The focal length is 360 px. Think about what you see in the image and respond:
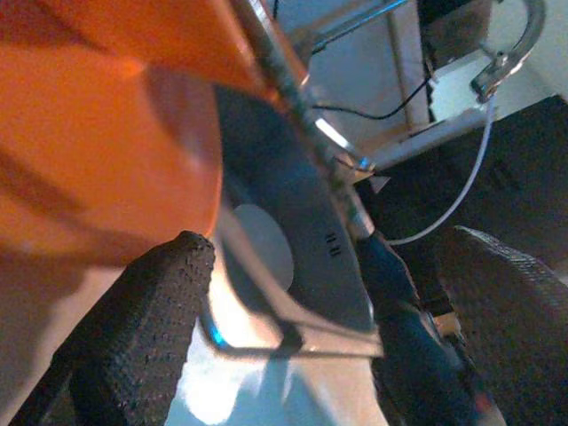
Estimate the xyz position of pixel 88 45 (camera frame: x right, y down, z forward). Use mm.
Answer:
(-72, -61, 127)

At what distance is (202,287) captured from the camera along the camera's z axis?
0.312ft

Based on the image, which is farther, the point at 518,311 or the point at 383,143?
the point at 383,143

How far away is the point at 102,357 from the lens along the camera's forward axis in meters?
0.055

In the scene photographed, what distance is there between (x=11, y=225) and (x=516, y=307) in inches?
4.38

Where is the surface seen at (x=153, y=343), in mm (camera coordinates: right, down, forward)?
(-25, 23, 66)

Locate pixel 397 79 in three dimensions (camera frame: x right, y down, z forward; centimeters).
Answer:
(21.2, -26.6, 69.4)

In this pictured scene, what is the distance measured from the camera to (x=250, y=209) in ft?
2.047

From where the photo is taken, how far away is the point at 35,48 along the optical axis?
0.357ft

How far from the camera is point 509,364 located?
0.232 ft

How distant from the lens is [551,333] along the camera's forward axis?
62 millimetres

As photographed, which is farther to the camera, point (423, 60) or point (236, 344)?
point (423, 60)

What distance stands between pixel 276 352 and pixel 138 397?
0.510 ft

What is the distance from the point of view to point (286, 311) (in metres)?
0.244

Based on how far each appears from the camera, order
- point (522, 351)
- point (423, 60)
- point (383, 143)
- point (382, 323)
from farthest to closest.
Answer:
1. point (383, 143)
2. point (423, 60)
3. point (382, 323)
4. point (522, 351)

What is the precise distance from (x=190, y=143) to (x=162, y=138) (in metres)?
0.019

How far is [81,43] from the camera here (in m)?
0.124

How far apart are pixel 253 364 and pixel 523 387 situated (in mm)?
134

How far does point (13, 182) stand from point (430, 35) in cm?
70.3

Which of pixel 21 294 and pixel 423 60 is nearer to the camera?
pixel 21 294

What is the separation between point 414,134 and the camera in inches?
30.47

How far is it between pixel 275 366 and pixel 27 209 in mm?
155

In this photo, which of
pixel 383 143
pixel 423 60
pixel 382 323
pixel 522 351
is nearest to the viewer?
pixel 522 351
